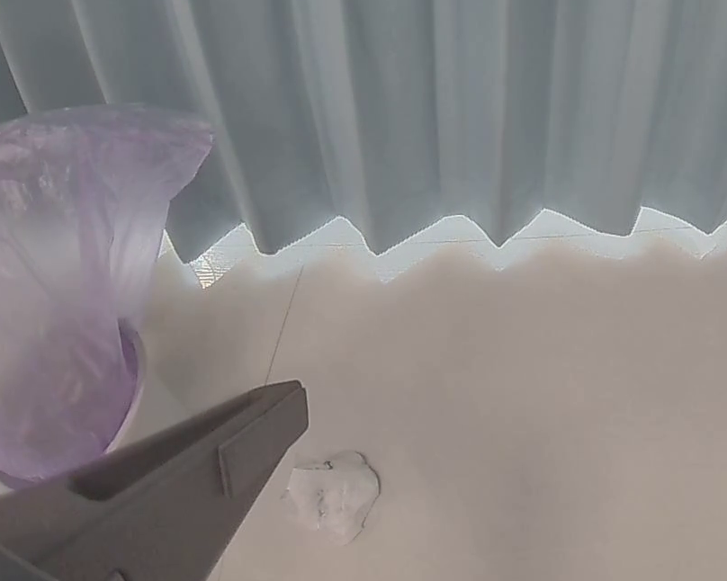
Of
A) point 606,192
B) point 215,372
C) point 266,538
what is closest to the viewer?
point 266,538

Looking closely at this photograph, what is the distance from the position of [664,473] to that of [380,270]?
0.54 m

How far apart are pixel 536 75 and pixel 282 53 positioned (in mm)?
373

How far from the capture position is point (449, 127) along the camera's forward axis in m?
0.68

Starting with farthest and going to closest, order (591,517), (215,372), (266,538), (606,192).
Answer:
(215,372), (606,192), (266,538), (591,517)

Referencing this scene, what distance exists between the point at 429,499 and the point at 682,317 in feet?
1.43

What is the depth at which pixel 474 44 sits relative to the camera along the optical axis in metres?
0.54

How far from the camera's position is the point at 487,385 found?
2.082 ft

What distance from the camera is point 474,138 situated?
2.158 ft

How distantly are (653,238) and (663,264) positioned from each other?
2.56 inches

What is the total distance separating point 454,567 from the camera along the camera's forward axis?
1.642ft

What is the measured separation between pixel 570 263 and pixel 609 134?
0.23 meters

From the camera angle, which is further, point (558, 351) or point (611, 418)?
point (558, 351)

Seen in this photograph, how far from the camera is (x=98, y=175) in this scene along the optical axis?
442mm

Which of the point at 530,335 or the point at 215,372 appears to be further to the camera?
the point at 215,372

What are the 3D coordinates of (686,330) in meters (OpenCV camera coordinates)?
(0.452, 0.082, 0.579)

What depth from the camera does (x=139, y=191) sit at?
18.88 inches

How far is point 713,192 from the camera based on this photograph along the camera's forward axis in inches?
23.45

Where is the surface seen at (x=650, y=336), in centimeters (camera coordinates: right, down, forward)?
(39.8, 8.5, 59.4)

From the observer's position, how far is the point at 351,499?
0.56 metres

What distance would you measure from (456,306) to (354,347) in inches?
6.61

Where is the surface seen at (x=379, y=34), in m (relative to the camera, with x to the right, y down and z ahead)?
(0.005, -0.324, 0.554)

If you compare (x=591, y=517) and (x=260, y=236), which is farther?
(x=260, y=236)
